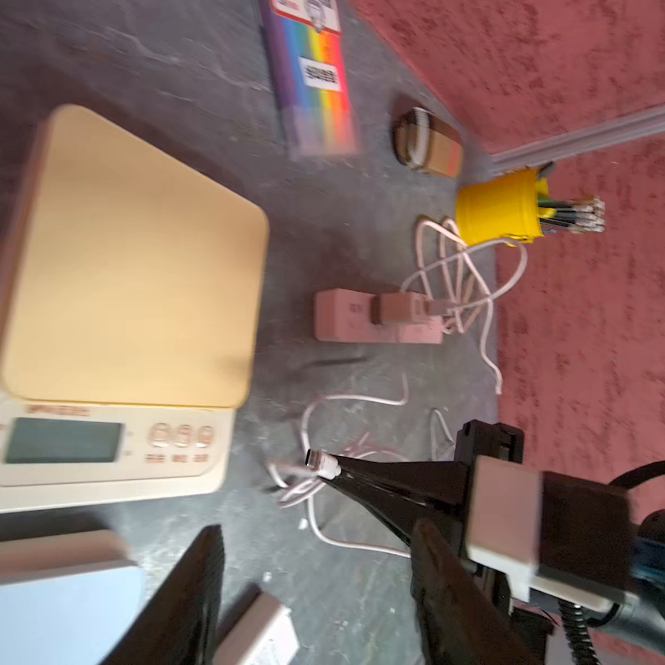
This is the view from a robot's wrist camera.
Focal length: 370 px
For a straight-on approach to the tan-topped scale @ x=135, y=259, what lateral and vertical repositioning does the gripper need first in cm? No need to be exact.

9 centimeters to the left and 3 centimeters up

In the wrist cam, what up/down offset separates the end effector's pointing axis from the white wall adapter in cm? No need to be exact.

20 centimeters down

how much further does the gripper need to advance to be level with the tan-topped scale
[cm] No need to be exact.

Approx. 12 centimeters

What's the fingertip-to-target distance if the target is the power strip in cm? No need to be exact.

Approx. 27 centimeters

Looking down from my wrist, is the white wall adapter off to my left? Reply YES or NO.

YES

How much more must the gripper move forward for its fingers to be level with the white wall adapter in cm? No need to be exact.

Approx. 8 centimeters

